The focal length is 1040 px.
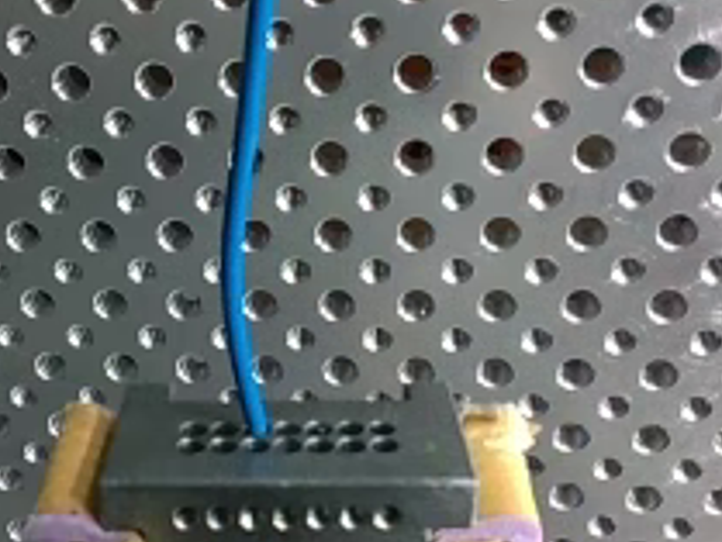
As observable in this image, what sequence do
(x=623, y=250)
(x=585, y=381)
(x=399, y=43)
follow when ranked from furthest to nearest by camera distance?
(x=585, y=381) > (x=623, y=250) > (x=399, y=43)

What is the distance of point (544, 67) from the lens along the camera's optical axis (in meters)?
0.234

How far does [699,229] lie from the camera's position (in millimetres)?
250

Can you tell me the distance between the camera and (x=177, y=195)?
252 millimetres

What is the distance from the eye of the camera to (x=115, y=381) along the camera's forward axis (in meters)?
0.280

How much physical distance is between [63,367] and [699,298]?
167 mm

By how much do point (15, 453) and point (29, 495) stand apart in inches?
0.62

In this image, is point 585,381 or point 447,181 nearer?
point 447,181

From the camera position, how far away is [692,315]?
0.261 metres

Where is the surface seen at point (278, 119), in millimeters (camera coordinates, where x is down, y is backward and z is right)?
(-36, -244, -19)

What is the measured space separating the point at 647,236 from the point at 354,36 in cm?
8.4

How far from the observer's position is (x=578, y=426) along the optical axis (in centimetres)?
28.2

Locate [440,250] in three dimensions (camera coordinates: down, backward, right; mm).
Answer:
(-5, -255, 19)

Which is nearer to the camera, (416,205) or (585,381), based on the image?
(416,205)

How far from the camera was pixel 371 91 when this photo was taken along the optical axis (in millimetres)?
237

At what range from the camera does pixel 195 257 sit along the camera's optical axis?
26.0 centimetres

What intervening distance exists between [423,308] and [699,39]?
90 millimetres
